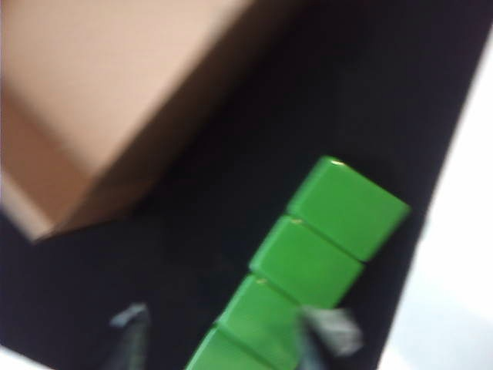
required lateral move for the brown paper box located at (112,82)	Left.
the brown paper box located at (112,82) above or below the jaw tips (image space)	Above.
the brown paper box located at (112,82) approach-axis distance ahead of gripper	14.9 cm.
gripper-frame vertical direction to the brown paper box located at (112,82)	Up.
